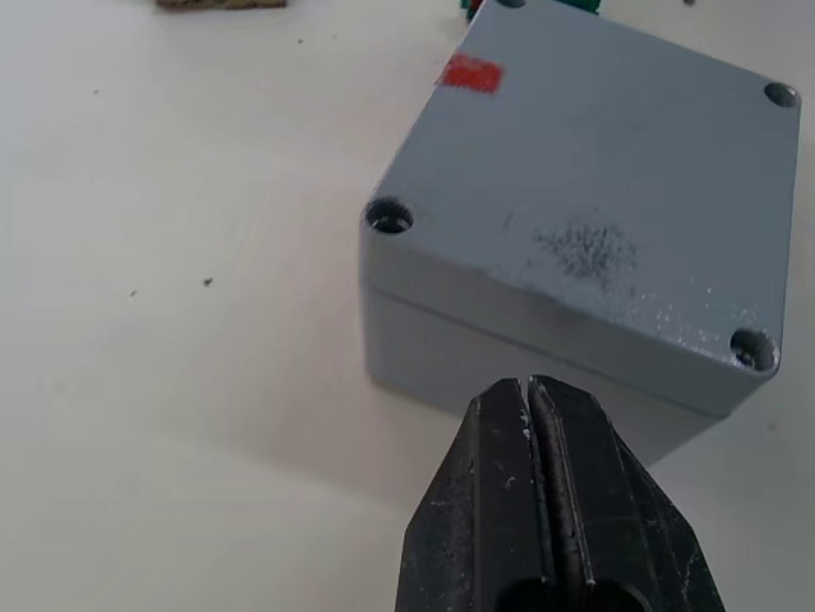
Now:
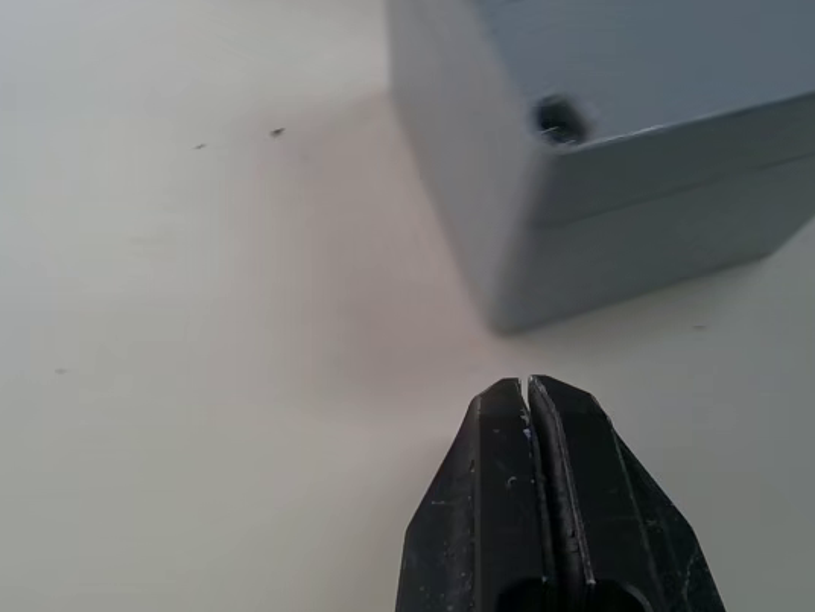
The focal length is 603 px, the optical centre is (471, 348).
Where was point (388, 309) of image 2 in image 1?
[294, 444]
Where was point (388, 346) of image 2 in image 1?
[290, 479]
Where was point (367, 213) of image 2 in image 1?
[284, 353]
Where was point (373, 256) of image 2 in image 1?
[285, 393]
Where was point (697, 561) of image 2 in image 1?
on the gripper
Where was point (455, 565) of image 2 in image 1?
on the gripper
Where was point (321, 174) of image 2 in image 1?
[246, 314]
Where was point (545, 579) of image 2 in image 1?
on the gripper
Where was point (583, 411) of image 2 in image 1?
on the gripper
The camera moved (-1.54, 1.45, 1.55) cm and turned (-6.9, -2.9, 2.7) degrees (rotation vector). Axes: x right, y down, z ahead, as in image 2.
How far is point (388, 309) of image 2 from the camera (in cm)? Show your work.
In image 1: (294, 444)
Lens distortion: small
With the camera's turn undone = (294, 444) rotated by (6.9, 2.9, -2.7) degrees = (332, 377)
Shift in y = 377 - 309 = 68 px
Pixels from centre = 377 - 348 = 29 px
Depth = (focal length * move down - pixels from centre * move ahead) / shift = (603 * 1.45 - 29 * 1.55) / 68 = (874.35 - 44.95) / 68 = 829.4 / 68 = 12.2 cm
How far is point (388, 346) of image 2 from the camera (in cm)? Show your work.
In image 1: (290, 479)
Lens distortion: small
With the camera's turn undone = (290, 479) rotated by (6.9, 2.9, -2.7) degrees = (330, 411)
Shift in y = 411 - 346 = 65 px
Pixels from centre = 411 - 348 = 63 px
Depth = (focal length * move down - pixels from centre * move ahead) / shift = (603 * 1.45 - 63 * 1.55) / 65 = (874.35 - 97.65) / 65 = 776.7 / 65 = 11.9 cm
